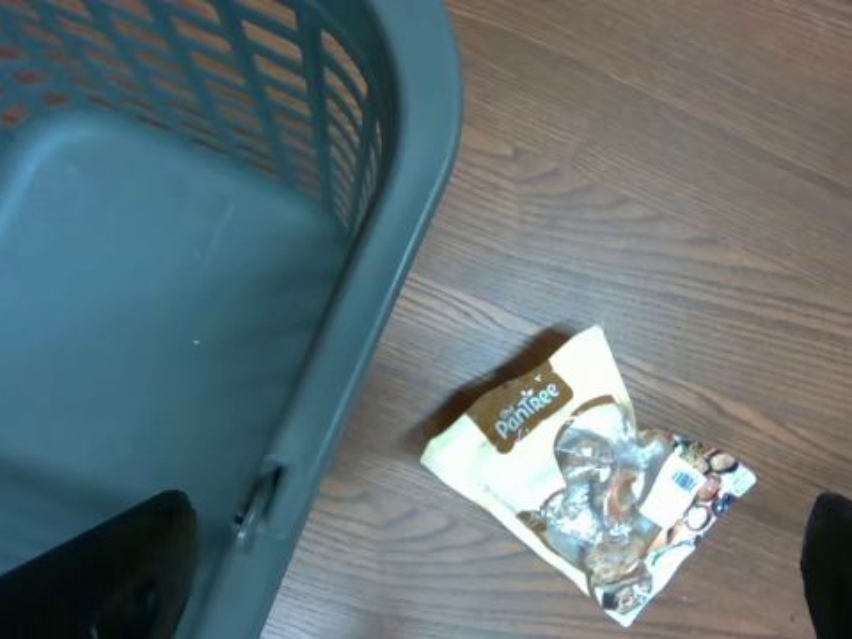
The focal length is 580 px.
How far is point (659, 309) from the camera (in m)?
0.46
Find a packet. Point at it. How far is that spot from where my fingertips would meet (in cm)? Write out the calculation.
Where the fingertips would meet: pixel (487, 525), depth ≈ 9.5 cm
Packet: pixel (609, 490), depth ≈ 41.6 cm
Forward = object depth - fingertip depth = 41.6 - 9.5 = 32.1 cm
Right of the fingertips ≈ 8.5 cm
Down from the fingertips ≈ 8.9 cm
Distance = sqrt(forward^2 + right^2 + down^2) = sqrt(32.1^2 + 8.5^2 + 8.9^2) = 34.4 cm
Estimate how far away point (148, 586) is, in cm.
8.3
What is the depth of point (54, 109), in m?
0.37
